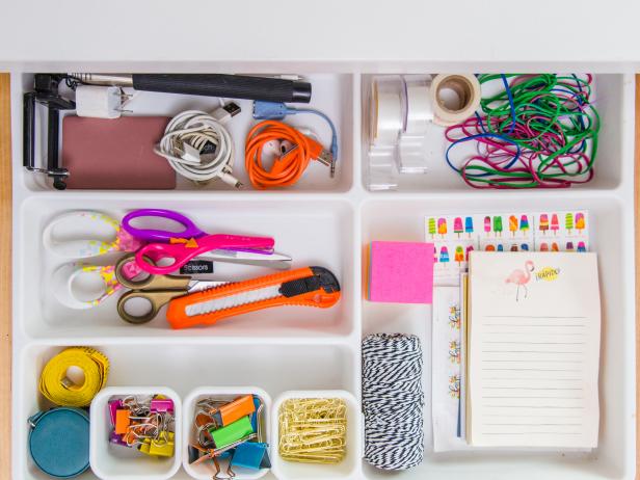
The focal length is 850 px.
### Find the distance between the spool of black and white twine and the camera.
The spool of black and white twine is at a depth of 70.7 centimeters.

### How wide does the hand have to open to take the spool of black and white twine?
A grasp on the spool of black and white twine requires a jaw opening of about 5.1 centimeters.

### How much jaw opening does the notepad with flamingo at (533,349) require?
The width of the notepad with flamingo at (533,349) is 11.4 centimeters.

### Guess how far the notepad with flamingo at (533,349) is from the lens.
The notepad with flamingo at (533,349) sits 73.9 centimeters from the camera.

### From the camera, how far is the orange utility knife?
The z-distance from the camera to the orange utility knife is 72.5 centimeters.

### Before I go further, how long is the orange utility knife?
The estimated length of the orange utility knife is 14.8 centimeters.

